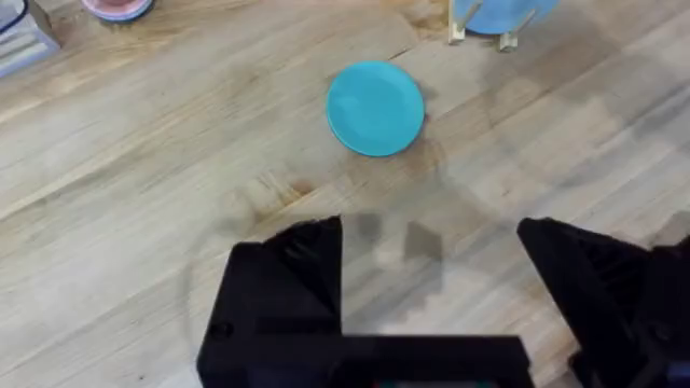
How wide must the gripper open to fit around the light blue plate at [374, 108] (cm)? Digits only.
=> 11.4
